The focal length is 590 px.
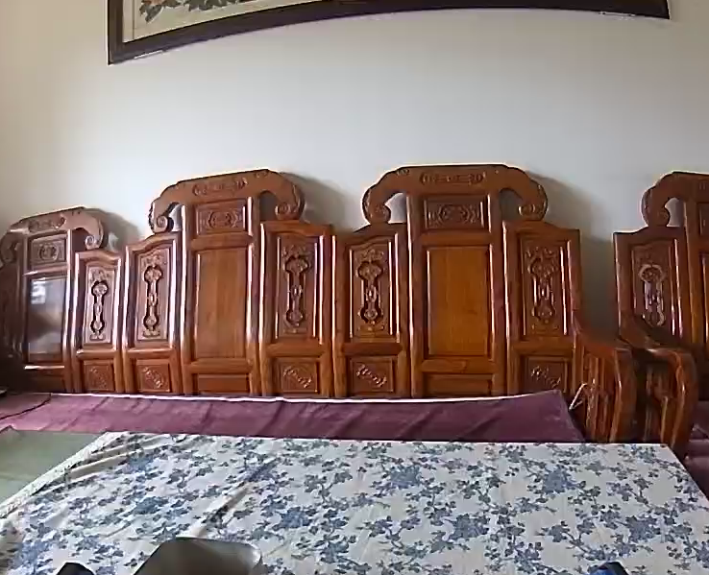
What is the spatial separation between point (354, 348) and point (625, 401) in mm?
856

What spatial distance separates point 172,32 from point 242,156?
53.5 centimetres

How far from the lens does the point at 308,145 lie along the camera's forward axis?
70.80 inches

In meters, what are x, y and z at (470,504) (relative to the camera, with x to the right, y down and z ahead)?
(0.161, 0.293, 0.761)

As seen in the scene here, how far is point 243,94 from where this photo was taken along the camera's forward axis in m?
1.82

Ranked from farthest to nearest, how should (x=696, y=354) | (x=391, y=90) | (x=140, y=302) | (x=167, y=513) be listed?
(x=140, y=302)
(x=391, y=90)
(x=696, y=354)
(x=167, y=513)

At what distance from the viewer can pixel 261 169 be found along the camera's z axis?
180.8cm

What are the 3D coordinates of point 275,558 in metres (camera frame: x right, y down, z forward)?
(-0.095, 0.319, 0.646)

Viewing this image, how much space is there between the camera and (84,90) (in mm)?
1940

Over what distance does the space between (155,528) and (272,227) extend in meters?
1.18

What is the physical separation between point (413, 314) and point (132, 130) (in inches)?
45.44

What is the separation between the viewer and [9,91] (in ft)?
6.58

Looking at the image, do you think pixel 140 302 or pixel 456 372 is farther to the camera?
pixel 140 302

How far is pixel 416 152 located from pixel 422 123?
0.298 feet

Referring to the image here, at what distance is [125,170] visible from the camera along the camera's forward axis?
6.350ft

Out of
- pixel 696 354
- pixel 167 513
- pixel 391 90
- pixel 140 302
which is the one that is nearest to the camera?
pixel 167 513

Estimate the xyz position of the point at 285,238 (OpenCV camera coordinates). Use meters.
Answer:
(-0.204, -0.150, 1.774)

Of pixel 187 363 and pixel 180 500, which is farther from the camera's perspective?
pixel 187 363

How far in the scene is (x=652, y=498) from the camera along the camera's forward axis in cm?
73.0

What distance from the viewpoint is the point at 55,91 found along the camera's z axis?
6.439ft

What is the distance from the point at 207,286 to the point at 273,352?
1.003ft

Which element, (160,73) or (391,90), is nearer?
(391,90)

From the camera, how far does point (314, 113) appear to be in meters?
1.78
